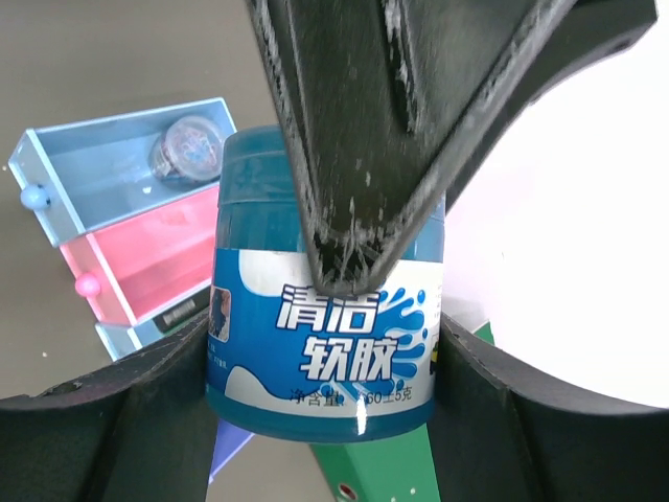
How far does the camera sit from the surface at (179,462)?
9.0 cm
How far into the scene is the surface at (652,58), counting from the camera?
41.8 cm
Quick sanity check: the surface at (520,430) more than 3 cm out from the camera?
yes
